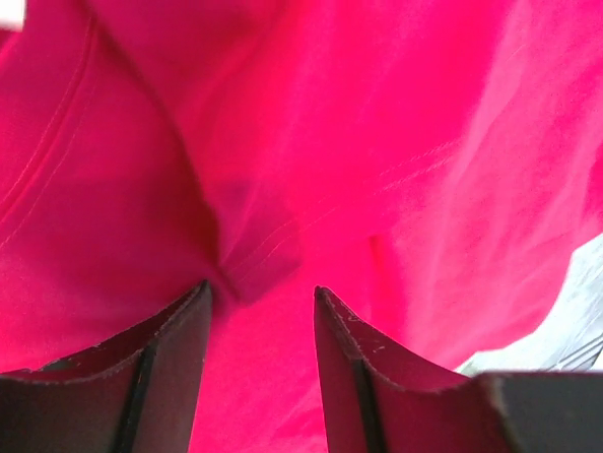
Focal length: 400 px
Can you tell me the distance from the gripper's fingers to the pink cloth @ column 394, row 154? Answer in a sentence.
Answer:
I'd put it at 7.0 centimetres.
